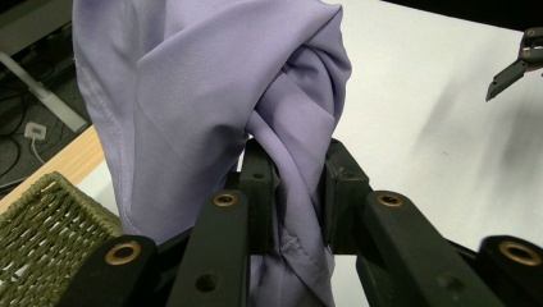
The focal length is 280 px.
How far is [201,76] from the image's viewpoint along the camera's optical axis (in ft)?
0.27

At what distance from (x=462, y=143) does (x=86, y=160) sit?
497 millimetres

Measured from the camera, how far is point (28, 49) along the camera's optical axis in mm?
1541

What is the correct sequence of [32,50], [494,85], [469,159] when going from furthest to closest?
1. [32,50]
2. [469,159]
3. [494,85]

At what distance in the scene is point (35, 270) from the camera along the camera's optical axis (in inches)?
10.08

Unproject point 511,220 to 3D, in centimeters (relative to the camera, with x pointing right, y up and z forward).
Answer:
(25.4, -7.1, 29.2)

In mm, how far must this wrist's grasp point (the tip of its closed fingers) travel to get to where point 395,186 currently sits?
254

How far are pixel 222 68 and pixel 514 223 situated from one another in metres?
0.35

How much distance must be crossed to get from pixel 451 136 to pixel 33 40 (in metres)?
1.68

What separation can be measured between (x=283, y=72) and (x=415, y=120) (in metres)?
0.34

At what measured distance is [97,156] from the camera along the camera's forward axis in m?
0.38

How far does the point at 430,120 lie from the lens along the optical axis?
1.210 feet

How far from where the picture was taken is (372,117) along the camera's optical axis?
38.0cm

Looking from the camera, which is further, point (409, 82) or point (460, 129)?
point (409, 82)

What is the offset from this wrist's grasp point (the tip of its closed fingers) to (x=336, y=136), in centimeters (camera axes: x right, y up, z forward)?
(7.6, 2.5, 25.7)

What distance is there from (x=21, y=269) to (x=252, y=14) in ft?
1.00

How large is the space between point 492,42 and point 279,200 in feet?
1.73

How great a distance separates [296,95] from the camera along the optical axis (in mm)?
88

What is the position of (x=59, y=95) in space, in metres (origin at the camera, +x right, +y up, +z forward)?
(-1.144, 0.316, 1.486)

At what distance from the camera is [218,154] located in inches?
3.69

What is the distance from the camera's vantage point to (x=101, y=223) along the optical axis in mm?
216

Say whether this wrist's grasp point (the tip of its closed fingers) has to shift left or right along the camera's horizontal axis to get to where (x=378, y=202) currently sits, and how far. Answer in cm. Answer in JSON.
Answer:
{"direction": "right", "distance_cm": 1.8}

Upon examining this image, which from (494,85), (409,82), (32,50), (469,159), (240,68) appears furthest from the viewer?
(32,50)

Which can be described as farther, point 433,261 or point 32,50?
point 32,50

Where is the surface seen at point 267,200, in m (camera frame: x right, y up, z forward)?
(-0.001, -0.013, 0.079)

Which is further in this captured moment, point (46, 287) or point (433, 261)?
point (46, 287)

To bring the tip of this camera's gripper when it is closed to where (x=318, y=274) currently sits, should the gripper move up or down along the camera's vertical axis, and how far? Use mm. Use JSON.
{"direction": "down", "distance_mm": 38}
